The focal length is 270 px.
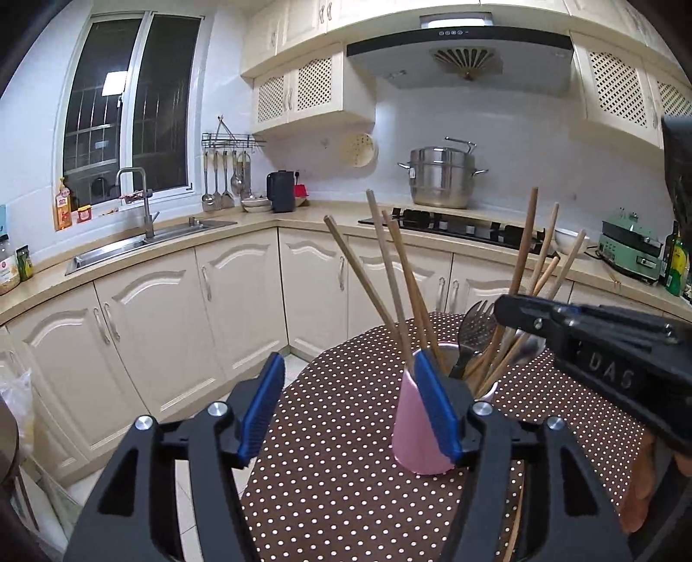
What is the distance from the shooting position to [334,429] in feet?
0.855

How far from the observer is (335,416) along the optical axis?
0.280 m

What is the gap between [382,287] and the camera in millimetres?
967

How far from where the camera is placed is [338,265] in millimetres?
1054

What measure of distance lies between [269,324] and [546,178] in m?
1.531

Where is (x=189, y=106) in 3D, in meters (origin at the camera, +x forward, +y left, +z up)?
(1.104, 0.954, 1.098)

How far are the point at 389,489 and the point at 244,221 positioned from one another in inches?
46.95

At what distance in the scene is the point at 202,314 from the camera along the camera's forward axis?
958mm

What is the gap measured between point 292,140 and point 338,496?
6.461 feet

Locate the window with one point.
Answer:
[129, 108]

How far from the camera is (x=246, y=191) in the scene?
1558 mm

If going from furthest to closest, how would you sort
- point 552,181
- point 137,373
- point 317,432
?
point 552,181, point 137,373, point 317,432

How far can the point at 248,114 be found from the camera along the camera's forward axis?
54.92 inches

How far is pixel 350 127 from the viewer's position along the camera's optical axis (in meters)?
1.387

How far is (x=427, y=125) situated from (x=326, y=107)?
52.6 cm

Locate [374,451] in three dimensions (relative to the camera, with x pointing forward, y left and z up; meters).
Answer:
(0.233, -0.027, -0.165)

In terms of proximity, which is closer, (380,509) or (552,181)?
(380,509)

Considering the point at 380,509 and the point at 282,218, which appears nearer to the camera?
the point at 380,509
